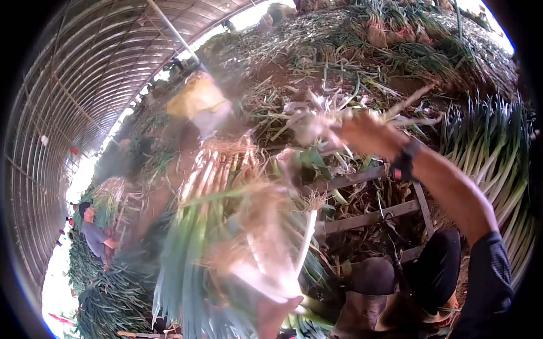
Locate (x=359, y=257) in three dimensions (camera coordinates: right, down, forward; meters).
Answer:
(0.387, 0.384, 0.639)

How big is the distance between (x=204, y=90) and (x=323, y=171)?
1.314 meters

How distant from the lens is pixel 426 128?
768 mm

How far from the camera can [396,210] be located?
48.5 cm

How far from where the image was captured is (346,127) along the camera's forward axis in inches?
12.75

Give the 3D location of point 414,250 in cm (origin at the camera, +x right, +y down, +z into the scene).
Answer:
(46.6, 25.7, 39.0)

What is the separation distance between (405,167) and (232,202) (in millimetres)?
557

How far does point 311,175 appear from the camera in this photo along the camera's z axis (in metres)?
1.009

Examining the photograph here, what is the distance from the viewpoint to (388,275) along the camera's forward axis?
0.279 metres

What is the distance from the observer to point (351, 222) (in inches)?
21.05

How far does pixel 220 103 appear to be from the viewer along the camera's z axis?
1.671 metres

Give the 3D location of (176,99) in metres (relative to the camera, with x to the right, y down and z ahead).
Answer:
(-0.892, -0.662, 1.400)

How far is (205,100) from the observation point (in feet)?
4.902

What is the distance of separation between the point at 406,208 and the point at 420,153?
393 millimetres

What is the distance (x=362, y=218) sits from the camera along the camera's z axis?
1.716 feet
